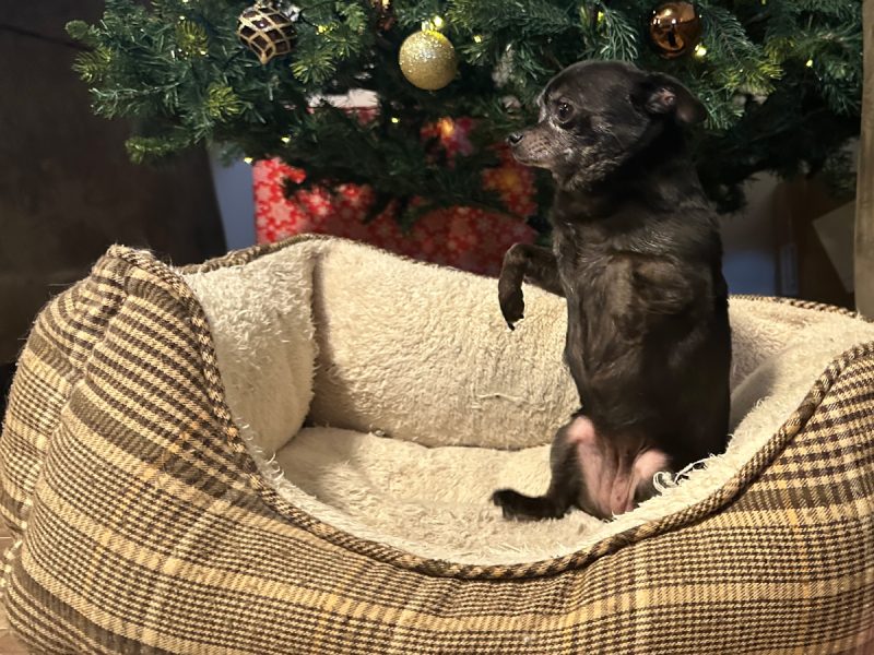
Is the gold glitter ornament @ <427, 60>'s width under 0.1 feet? Answer in JSON.
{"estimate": false}
How long is the black chihuahua dog @ <624, 288> at its longest point? Give it in feet. Answer in JSON.
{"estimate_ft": 1.3}
From end to end, how long is the red wrapped gift box @ <424, 237>? Give it in feet. Answer in JSON.
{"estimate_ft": 1.3}
How far is the gold glitter ornament @ <427, 60> from the black chihuahua dog @ <624, 288>? Give it in feet. Answer in JSON.
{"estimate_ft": 1.2}
Could you check which is nearer to the camera, the red wrapped gift box @ <424, 237> or the black chihuahua dog @ <624, 288>? Answer in JSON.
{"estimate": "black chihuahua dog"}
